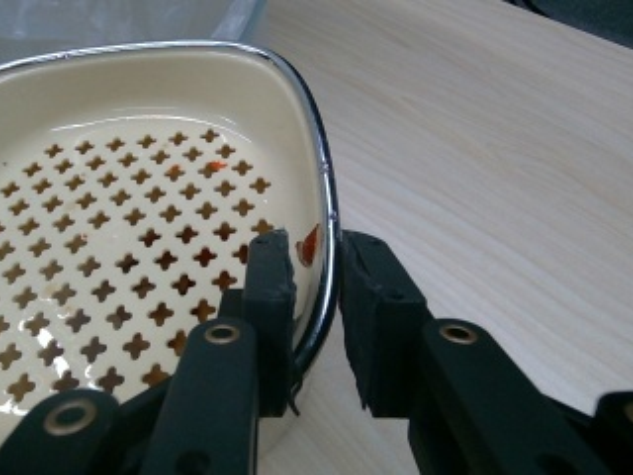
Is pixel (x=260, y=305) or is pixel (x=475, y=204) the farther one from the camera? -> Pixel (x=475, y=204).
Is pixel (x=52, y=111) or is pixel (x=412, y=139) the farther one from the camera? -> Pixel (x=412, y=139).
Is pixel (x=406, y=103) or is pixel (x=127, y=264) the farther one from the camera? -> Pixel (x=406, y=103).
For this image, determine the depth of pixel (x=568, y=276). In inches, please. -> 9.9 inches.
